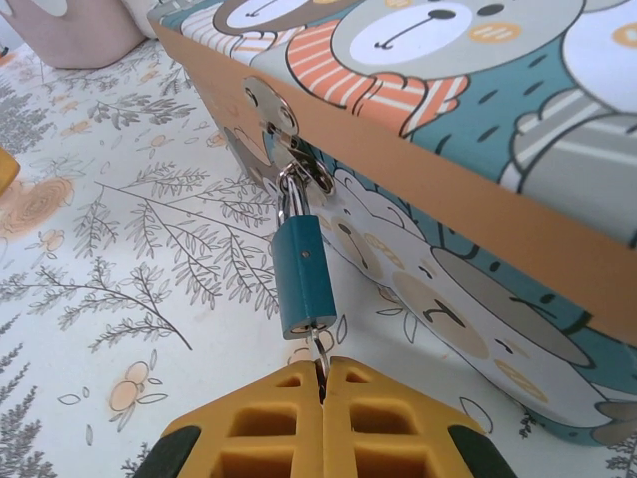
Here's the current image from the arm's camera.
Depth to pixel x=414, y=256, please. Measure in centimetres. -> roughly 8.4 cm
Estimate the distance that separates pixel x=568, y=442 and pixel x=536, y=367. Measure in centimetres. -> roughly 2.8 cm
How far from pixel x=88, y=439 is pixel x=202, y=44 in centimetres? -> roughly 12.2 cm
